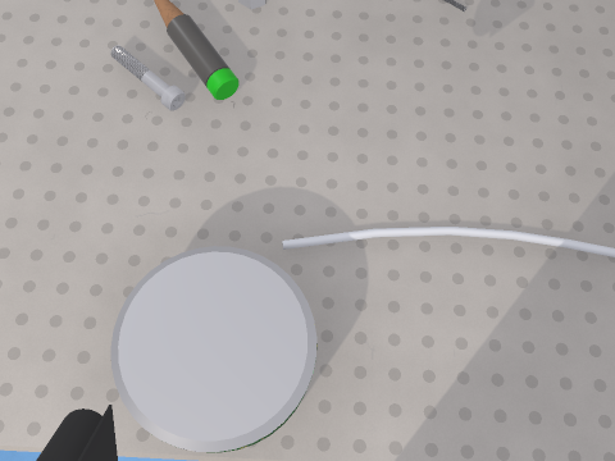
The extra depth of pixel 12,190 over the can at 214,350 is 5.9 cm.
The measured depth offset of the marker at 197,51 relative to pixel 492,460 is 5.2 cm.
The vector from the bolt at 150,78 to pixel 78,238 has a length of 9.4 cm.
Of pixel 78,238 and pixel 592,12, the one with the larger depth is pixel 592,12.
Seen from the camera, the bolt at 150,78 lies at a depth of 30.5 cm.
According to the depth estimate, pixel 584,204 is 30.1 cm from the camera.
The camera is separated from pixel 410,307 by 27.7 cm.
